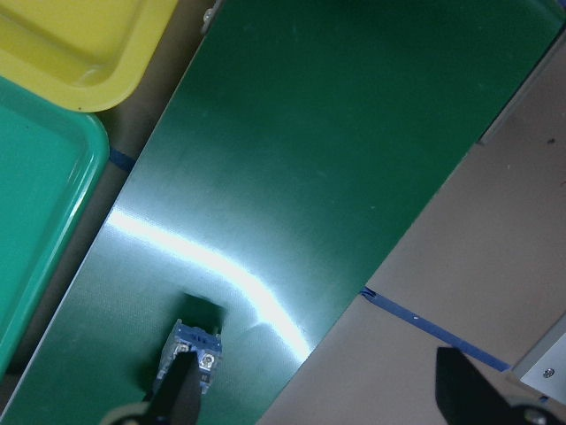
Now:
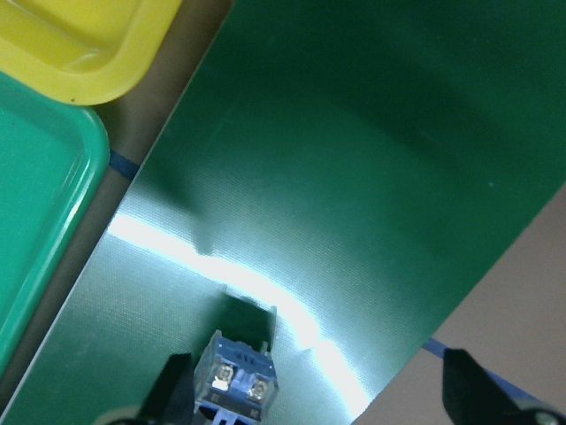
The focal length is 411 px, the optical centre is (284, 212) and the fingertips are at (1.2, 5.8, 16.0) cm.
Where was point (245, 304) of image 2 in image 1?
[201, 300]
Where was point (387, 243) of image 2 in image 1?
[319, 228]
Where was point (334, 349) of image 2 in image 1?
[278, 321]
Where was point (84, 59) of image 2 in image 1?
[87, 75]
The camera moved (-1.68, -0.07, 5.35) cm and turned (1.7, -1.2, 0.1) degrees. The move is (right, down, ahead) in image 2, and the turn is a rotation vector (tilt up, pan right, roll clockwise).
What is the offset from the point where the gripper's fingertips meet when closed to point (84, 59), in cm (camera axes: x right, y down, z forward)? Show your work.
Same point in image 1: (87, 75)
Lens distortion: small
Corrected for the turn = (87, 75) rotated by (-1.7, 1.2, -0.1) degrees = (99, 90)
Disparity in y = 90 - 59 = 31 px
Pixels from centre = 90 - 212 = -122 px
Depth = (focal length * move down - pixels from centre * move ahead) / disparity = (411 * (-0.07) - (-122) * 5.35) / 31 = (-28.77 - (-652.7)) / 31 = 623.93 / 31 = 20.1 cm
Right of the camera = (x - centre x) * depth / focal length = (84 - 284) * 20.1 / 411 = -9.8 cm
Down from the camera = (y - centre y) * depth / focal length = (59 - 212) * 20.1 / 411 = -7.5 cm
From the fingertips = (right, down, depth) - fingertips = (-9.8, -7.5, 20.1) - (1.2, 5.8, 16.0) = (-11.0, -13.3, 4.1) cm
Between the fingers? no
